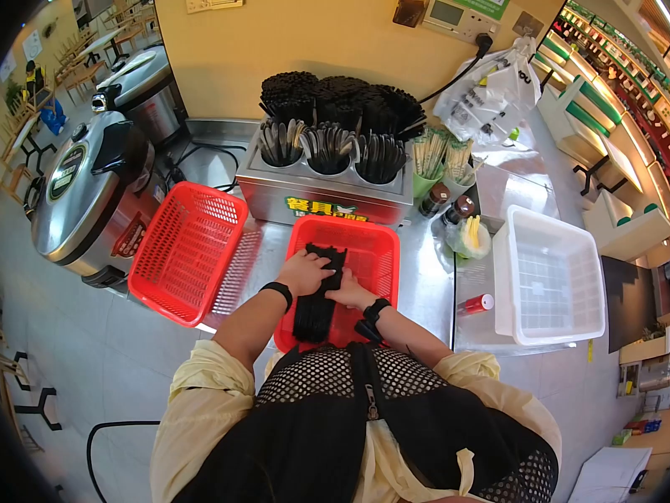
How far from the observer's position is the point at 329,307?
65.2 centimetres

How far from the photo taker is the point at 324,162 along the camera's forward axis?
584 mm

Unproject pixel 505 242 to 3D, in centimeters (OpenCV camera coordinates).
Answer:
(50.2, -2.1, 63.9)

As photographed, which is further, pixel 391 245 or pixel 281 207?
pixel 281 207

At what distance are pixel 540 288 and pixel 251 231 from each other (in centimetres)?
104.6

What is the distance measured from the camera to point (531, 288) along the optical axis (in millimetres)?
731

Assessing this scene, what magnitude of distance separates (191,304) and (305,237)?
361mm

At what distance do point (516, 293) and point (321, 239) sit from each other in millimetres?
553

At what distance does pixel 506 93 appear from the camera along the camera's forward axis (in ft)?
1.437

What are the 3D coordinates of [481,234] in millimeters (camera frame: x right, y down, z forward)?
(452, -49, 704)

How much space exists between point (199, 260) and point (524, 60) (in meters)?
1.011

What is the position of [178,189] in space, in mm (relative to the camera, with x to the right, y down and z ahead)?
(-467, -173, 646)

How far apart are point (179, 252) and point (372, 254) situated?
570 mm

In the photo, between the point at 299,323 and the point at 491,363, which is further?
the point at 299,323

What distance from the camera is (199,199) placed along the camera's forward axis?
0.662 metres

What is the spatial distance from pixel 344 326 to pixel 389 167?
0.405m

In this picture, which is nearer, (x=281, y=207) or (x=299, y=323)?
(x=299, y=323)

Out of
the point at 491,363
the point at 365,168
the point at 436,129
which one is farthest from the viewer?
the point at 436,129

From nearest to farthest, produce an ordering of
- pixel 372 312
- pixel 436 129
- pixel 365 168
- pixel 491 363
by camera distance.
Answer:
pixel 491 363, pixel 372 312, pixel 365 168, pixel 436 129

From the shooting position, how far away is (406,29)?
1.298 ft

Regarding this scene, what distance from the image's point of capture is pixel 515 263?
57.8 centimetres

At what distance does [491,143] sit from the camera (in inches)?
22.87

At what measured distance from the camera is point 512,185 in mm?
4254
